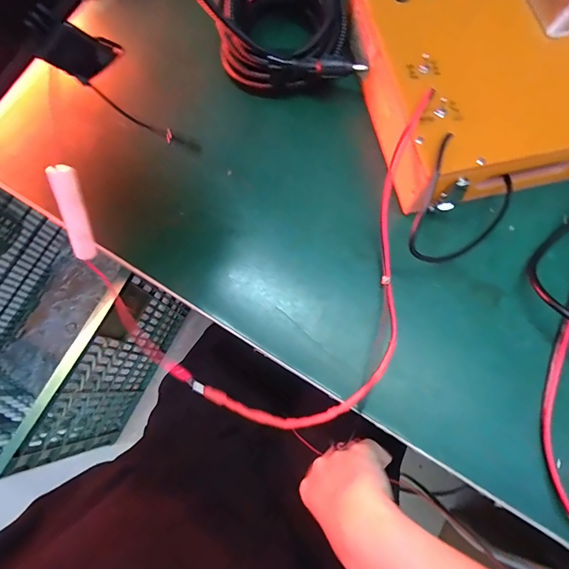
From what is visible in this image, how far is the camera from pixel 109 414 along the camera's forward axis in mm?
893

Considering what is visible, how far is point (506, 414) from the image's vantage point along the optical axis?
28.0 cm

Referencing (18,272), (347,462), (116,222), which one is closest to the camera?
(347,462)

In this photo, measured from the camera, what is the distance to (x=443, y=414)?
11.82 inches

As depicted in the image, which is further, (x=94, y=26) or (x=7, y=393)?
(x=7, y=393)

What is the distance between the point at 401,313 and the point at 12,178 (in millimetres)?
475

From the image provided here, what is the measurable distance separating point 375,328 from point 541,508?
6.77 inches

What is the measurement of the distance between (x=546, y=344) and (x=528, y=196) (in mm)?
123

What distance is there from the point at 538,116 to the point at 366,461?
0.929ft

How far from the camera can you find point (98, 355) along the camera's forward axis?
71.9cm

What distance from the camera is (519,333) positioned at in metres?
0.279

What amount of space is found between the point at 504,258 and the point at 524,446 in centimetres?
14.3

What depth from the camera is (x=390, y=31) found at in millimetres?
283

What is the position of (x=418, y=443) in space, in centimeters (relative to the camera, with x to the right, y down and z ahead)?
(11.3, 13.4, 30.6)

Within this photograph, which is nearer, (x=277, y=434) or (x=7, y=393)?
(x=277, y=434)

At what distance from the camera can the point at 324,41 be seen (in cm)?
32.4

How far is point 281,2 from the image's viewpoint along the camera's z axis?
34.5 centimetres

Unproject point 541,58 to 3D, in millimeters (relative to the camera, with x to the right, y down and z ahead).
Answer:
(195, -171, 276)

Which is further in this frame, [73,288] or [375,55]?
[73,288]

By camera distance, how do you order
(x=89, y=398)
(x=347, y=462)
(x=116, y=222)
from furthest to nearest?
(x=89, y=398)
(x=116, y=222)
(x=347, y=462)

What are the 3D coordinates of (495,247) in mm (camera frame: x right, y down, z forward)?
(171, -30, 294)

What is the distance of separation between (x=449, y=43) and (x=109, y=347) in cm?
73.6

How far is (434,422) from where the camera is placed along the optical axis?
0.303 meters
